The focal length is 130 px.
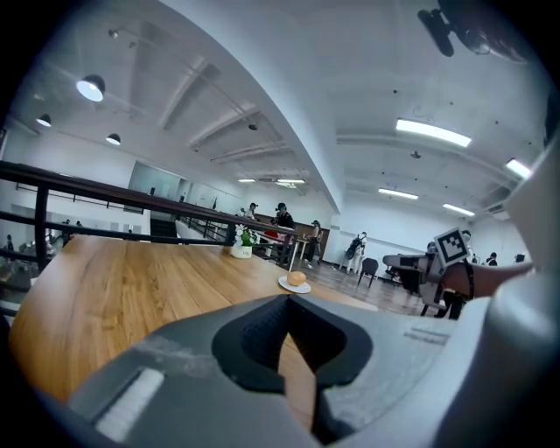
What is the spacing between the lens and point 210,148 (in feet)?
15.483

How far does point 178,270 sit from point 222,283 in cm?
17.0

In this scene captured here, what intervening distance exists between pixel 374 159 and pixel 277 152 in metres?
2.944

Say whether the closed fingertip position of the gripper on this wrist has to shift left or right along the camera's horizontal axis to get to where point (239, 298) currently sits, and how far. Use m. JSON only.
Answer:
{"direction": "left", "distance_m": 0.142}

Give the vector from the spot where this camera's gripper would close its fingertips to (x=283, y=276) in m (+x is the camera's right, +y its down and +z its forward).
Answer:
(-0.007, 0.198, 0.519)

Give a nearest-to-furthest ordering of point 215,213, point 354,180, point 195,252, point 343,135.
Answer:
point 195,252
point 215,213
point 343,135
point 354,180

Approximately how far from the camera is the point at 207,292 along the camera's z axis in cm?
34.0

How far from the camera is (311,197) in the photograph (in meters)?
5.416

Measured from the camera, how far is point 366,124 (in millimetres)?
2087

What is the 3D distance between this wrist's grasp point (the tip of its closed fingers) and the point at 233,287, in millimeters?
393

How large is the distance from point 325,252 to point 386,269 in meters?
2.365

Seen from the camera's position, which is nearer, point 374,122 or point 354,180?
point 374,122

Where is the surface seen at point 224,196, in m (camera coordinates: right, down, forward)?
(-2.732, -1.402, 5.797)

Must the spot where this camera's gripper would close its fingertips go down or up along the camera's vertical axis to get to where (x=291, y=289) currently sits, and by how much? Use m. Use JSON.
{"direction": "down", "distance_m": 0.209}

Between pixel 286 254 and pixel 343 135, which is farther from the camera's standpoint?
pixel 343 135

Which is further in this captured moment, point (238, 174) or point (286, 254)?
point (238, 174)

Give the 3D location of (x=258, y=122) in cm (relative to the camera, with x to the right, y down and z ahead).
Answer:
(-63.7, -272.3, 291.7)

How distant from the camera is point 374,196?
431.4 cm

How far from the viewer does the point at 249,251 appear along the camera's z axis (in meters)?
0.791

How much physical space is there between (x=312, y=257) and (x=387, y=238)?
2.810 m

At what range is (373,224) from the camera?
13.957 feet

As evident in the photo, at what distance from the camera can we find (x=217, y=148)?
15.372 feet

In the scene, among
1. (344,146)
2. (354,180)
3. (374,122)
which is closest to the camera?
(374,122)

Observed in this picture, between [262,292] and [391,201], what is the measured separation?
553.9cm

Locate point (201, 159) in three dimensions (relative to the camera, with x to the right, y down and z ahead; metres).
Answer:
(-3.756, -3.094, 5.167)

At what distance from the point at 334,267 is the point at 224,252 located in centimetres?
466.3

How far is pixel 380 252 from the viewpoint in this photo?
4035 millimetres
